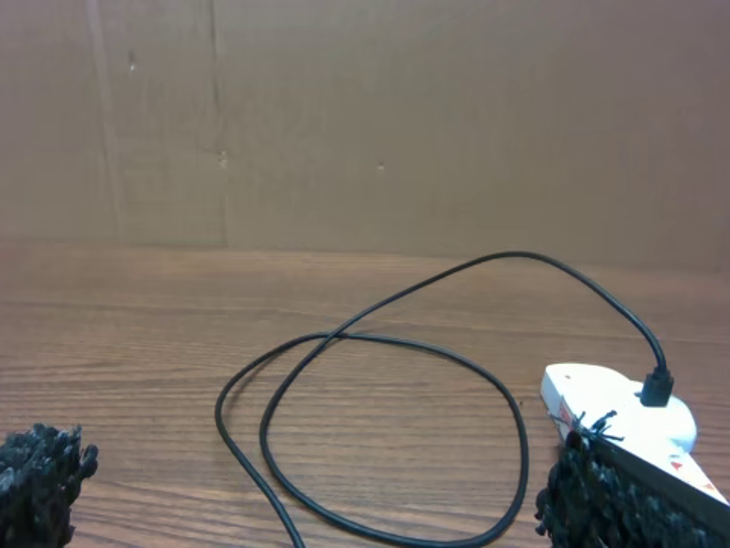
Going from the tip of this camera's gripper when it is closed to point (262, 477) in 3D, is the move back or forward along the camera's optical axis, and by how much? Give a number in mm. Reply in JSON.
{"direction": "forward", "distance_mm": 219}

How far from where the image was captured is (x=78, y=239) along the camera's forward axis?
63.0 cm

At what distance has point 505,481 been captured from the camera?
0.33 meters

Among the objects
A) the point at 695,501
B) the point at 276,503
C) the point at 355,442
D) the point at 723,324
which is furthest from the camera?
the point at 723,324

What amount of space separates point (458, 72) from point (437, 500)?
440 mm

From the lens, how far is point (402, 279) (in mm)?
579

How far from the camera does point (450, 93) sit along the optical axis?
56.3cm

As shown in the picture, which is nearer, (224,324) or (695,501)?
(695,501)

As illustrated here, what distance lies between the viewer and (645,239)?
0.64 m

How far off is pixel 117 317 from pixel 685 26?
651 mm

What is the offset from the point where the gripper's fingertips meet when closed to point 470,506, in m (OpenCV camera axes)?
(0.073, 0.107, 0.213)

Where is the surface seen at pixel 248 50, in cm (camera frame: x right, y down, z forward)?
(-13.1, -25.0, 54.2)

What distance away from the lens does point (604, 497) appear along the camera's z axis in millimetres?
84

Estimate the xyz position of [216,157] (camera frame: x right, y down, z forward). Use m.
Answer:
(-0.182, -0.143, 0.590)

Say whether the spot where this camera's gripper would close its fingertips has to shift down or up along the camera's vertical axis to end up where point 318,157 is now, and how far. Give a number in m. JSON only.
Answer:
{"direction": "up", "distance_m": 0.175}

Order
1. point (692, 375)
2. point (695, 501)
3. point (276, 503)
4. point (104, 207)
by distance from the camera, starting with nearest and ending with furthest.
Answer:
point (695, 501) → point (276, 503) → point (692, 375) → point (104, 207)

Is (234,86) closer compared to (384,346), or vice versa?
(384,346)

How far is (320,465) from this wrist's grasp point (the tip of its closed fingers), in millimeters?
251

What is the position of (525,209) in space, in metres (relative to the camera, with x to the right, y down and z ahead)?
(0.194, -0.079, 0.618)

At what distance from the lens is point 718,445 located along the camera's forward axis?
14.59 inches

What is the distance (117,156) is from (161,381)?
338 mm

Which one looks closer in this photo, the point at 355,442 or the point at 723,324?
the point at 355,442

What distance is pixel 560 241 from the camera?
63.6cm

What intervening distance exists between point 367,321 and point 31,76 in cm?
49.0

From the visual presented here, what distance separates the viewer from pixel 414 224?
62.6cm

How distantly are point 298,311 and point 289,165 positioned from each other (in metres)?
0.20

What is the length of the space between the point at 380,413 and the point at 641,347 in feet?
0.88
